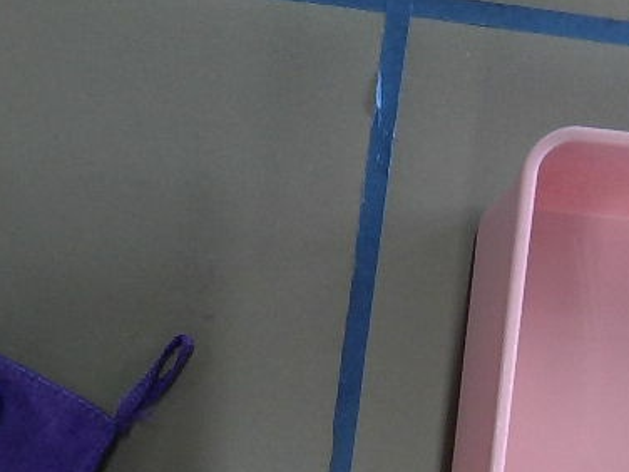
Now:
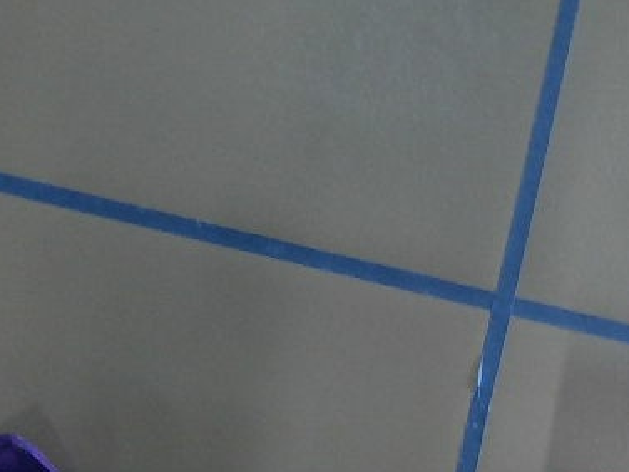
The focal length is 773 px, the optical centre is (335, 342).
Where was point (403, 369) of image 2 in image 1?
[284, 96]
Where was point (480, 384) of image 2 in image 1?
[380, 105]
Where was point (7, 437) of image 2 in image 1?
out of view
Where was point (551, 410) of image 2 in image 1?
[469, 129]
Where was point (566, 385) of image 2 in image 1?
[486, 96]
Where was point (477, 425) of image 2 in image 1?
[381, 157]
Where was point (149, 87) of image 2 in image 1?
out of view
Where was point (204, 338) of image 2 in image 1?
[35, 83]
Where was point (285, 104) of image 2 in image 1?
out of view
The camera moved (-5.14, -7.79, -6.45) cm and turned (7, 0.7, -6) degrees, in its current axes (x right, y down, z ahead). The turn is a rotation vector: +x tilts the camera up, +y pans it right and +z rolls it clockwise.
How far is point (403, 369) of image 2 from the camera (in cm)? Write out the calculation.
Same point in image 1: (284, 96)
Lens distortion: small
Without the rotation = (284, 96) rotated by (-7, -0.7, 6) degrees = (297, 192)
Shift in y = 192 - 369 = -177 px
Pixels from centre = 192 - 342 = -150 px
Depth = (focal length · move down - pixels from centre · move ahead) / shift = (773 · (-7.79) - (-150) · (-6.45)) / (-177) = (-6021.67 - 967.5) / (-177) = -6989.17 / (-177) = 39.5 cm
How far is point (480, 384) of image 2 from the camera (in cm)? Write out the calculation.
Same point in image 1: (380, 105)
Lens distortion: small
Without the rotation = (380, 105) rotated by (-7, -0.7, 6) degrees = (388, 210)
Shift in y = 210 - 384 = -174 px
Pixels from centre = 210 - 342 = -132 px
Depth = (focal length · move down - pixels from centre · move ahead) / shift = (773 · (-7.79) - (-132) · (-6.45)) / (-174) = (-6021.67 - 851.4) / (-174) = -6873.07 / (-174) = 39.5 cm
